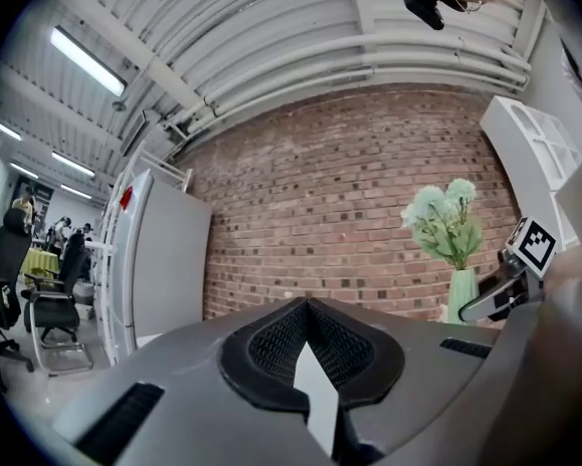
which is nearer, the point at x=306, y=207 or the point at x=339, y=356 The point at x=339, y=356.
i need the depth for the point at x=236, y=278 971 millimetres.
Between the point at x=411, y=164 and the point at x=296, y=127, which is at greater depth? The point at x=296, y=127.
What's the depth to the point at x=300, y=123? 1052 millimetres.
